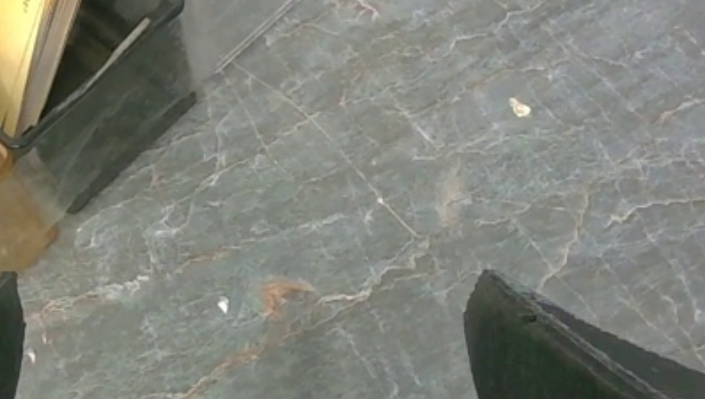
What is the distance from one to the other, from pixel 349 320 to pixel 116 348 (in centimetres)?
8.6

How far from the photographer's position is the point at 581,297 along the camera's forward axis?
0.952 feet

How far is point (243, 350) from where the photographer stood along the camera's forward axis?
0.275 m

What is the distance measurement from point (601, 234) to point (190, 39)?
0.560 ft

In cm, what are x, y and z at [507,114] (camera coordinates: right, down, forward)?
(6.2, -3.5, 32.3)

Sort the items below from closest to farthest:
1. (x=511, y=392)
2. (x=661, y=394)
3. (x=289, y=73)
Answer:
1. (x=661, y=394)
2. (x=511, y=392)
3. (x=289, y=73)

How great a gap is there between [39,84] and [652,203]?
9.58 inches

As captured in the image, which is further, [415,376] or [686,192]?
[686,192]

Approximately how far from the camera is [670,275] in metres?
0.296

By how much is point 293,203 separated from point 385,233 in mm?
38

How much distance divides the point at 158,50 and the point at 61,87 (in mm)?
71

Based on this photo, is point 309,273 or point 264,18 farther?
point 264,18

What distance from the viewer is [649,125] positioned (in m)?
0.323

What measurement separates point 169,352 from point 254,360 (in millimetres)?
31

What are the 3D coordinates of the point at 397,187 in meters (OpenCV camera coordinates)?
(0.017, -0.005, 0.306)

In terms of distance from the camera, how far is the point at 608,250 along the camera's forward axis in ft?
0.979

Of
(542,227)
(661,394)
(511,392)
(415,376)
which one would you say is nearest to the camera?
(661,394)

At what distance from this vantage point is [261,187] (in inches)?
11.94

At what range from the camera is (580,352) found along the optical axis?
0.106 m

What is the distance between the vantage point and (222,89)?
0.323 m

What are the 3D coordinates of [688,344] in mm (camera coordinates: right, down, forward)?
(116, 51, 285)

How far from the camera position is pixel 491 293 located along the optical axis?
140 millimetres
